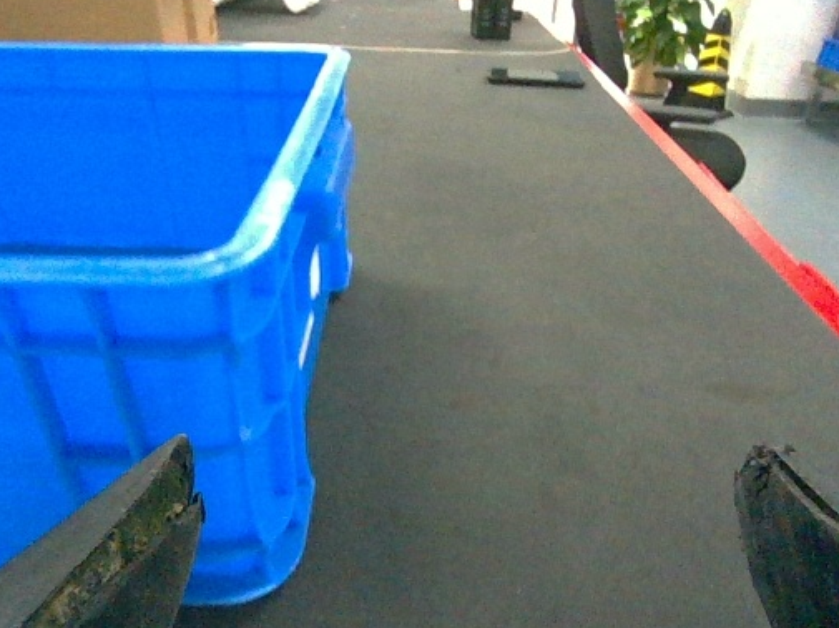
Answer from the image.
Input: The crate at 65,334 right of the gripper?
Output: No
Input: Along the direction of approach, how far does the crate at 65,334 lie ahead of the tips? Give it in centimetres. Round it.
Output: 10 cm
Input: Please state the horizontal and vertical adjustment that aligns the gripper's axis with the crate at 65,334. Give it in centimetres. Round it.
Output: Left by 12 cm and down by 5 cm
